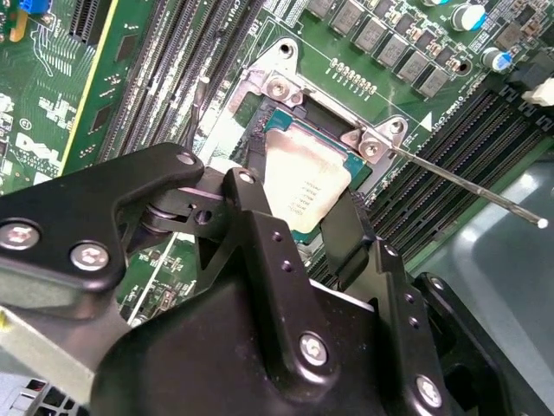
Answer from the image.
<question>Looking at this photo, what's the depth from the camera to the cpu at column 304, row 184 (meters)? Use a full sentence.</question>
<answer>The estimated depth of the cpu at column 304, row 184 from the camera is 0.148 m.</answer>
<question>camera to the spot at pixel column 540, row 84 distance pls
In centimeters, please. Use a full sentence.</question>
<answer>The spot at pixel column 540, row 84 is at a depth of 12.0 cm.</answer>
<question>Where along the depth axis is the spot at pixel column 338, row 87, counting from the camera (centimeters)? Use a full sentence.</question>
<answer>From where the picture was taken, the spot at pixel column 338, row 87 is about 13.8 cm away.</answer>
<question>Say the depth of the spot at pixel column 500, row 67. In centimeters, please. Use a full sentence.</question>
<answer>The depth of the spot at pixel column 500, row 67 is 12.4 cm.</answer>
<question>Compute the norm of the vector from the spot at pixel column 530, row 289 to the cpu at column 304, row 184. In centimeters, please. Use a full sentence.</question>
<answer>The estimated distance from the cpu at column 304, row 184 to the spot at pixel column 530, row 289 is 9.7 cm.</answer>
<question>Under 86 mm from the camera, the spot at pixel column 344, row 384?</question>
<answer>Yes.</answer>
